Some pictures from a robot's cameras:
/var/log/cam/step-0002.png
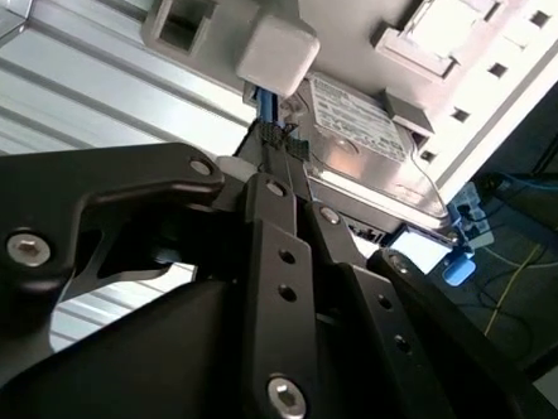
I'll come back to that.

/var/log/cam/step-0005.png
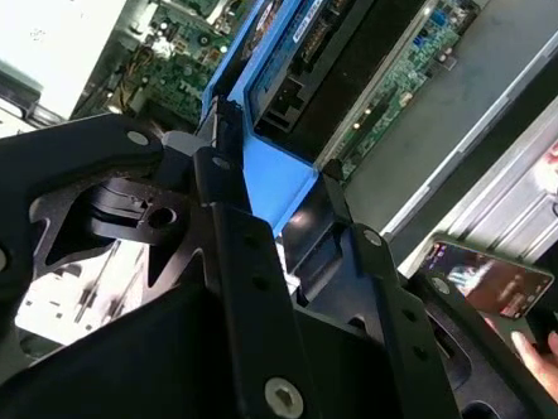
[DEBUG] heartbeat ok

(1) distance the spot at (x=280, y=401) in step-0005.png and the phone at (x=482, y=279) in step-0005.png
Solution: Approximately 59.1 cm
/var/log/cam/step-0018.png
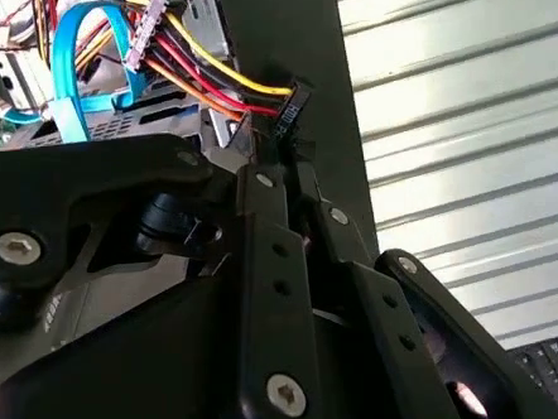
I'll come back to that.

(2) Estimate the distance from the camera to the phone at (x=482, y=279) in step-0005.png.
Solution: Approximately 60.4 cm
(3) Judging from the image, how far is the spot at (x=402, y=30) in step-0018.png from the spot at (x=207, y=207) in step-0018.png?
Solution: Approximately 27.4 cm
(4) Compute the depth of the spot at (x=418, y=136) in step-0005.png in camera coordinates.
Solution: Approximately 43.9 cm
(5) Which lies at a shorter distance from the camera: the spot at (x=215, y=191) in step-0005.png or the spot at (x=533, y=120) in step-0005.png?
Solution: The spot at (x=215, y=191) in step-0005.png
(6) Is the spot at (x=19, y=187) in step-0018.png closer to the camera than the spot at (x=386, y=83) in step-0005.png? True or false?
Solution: True
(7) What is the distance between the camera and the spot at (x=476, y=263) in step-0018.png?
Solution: Approximately 44.5 cm
